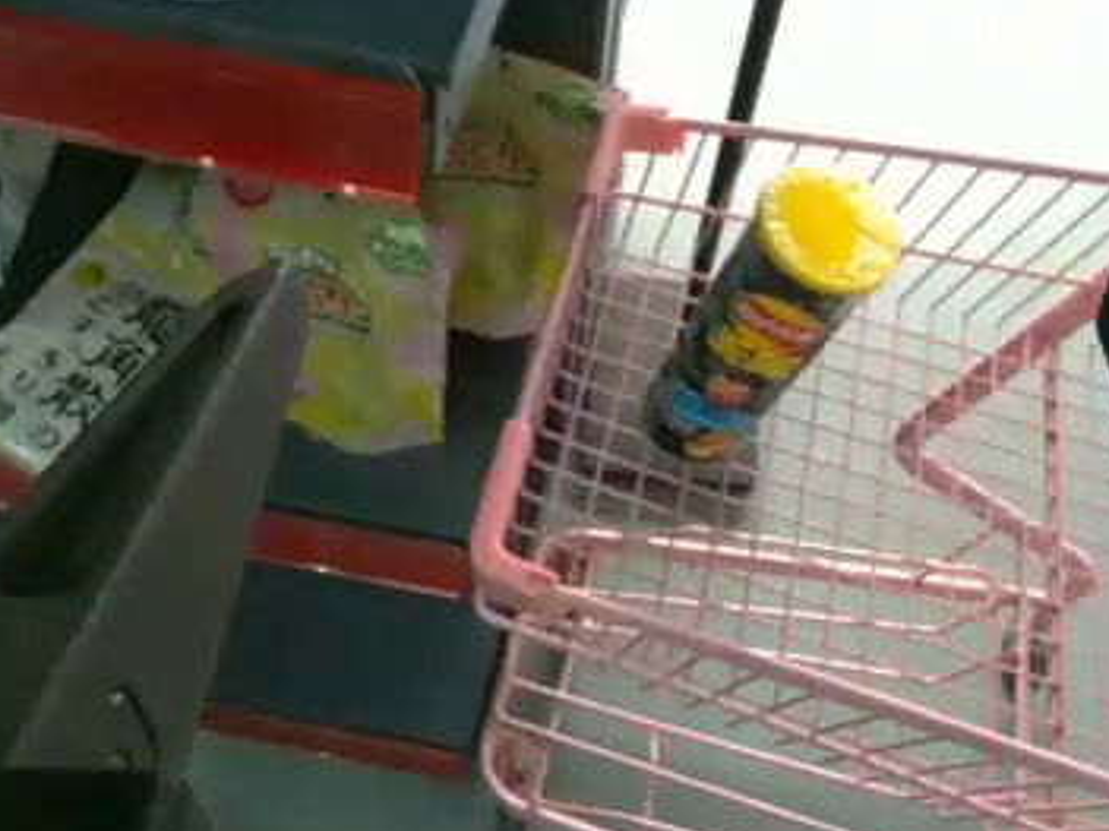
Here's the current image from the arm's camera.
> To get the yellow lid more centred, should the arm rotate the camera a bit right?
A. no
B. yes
B
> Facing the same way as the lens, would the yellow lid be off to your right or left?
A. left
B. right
B
